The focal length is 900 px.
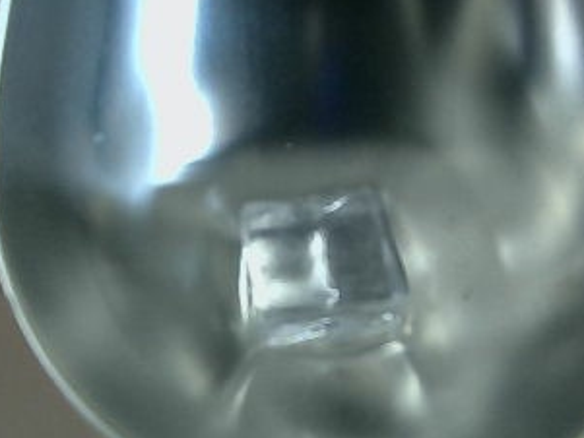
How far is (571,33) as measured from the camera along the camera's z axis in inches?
5.94

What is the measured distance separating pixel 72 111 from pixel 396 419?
0.069 meters

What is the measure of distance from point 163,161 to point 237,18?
0.100ft

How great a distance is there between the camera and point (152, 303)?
144 millimetres

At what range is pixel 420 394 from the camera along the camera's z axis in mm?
138

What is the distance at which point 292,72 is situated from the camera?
158mm

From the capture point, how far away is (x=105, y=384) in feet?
0.444

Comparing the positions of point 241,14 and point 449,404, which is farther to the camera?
point 241,14

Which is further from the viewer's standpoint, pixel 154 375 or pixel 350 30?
pixel 350 30

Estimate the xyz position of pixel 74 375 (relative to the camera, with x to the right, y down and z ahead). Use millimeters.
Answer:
(-33, 23, 134)

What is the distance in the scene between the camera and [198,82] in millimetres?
156

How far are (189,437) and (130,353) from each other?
0.017 metres

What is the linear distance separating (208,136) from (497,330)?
0.058 meters

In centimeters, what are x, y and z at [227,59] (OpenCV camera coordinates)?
(-1.1, -2.8, 15.8)

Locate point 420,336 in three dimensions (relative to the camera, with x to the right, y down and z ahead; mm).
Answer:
(20, 19, 144)

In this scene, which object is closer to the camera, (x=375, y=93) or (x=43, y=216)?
(x=43, y=216)

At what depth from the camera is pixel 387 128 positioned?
15.6 centimetres

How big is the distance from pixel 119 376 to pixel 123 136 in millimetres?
39

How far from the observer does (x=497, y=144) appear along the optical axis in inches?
6.04

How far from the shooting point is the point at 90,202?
14.1 centimetres

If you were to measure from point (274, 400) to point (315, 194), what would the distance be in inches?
1.38
